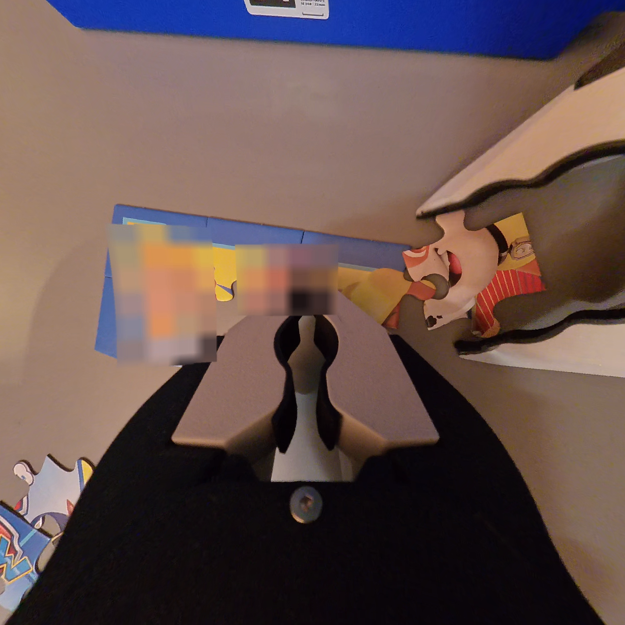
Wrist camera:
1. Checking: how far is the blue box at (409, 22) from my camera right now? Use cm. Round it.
13 cm
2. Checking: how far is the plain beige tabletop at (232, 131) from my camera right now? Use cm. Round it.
16 cm
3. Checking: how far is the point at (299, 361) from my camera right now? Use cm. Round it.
15 cm
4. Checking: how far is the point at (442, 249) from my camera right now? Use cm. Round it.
14 cm
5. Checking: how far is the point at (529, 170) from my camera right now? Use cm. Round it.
10 cm
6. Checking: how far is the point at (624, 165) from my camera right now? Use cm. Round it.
13 cm
